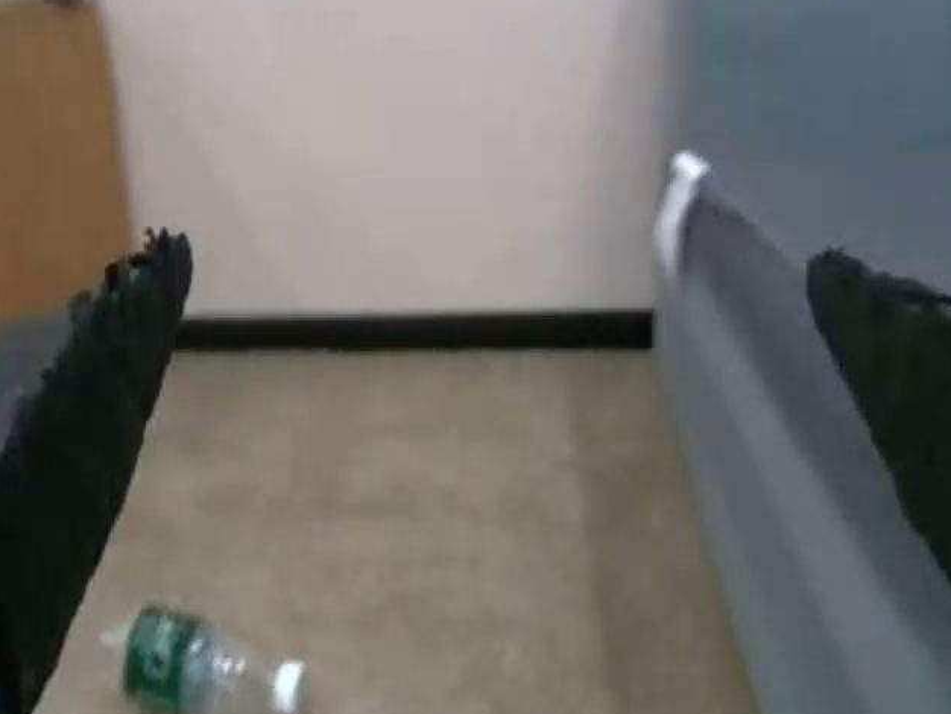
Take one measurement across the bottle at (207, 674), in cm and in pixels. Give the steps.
True size ≈ 15.5 cm
Endpoints: (123, 651), (300, 700)
Size in pixels = √((300 − 123)² + (700 − 651)²) = 184 px
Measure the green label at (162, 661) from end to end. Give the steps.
True size ≈ 5.1 cm
Endpoints: (126, 655), (184, 665)
Size in pixels = √((184 − 126)² + (665 − 655)²) = 59 px
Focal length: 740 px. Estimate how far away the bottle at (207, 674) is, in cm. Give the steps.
Distance = focal length × true size ÷ size in pixels = 740 × 15.5 ÷ 184 = 62.3 cm
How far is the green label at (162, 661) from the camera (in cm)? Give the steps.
Distance = focal length × true size ÷ size in pixels = 740 × 5.1 ÷ 59 = 64.0 cm
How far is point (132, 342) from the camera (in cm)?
10.2
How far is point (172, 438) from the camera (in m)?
1.02
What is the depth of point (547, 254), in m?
1.16
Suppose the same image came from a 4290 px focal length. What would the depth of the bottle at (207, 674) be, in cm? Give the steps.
Distance = focal length × true size ÷ size in pixels = 4290 × 15.5 ÷ 184 = 361.4 cm
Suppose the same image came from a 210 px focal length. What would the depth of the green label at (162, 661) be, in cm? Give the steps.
Distance = focal length × true size ÷ size in pixels = 210 × 5.1 ÷ 59 = 18.2 cm
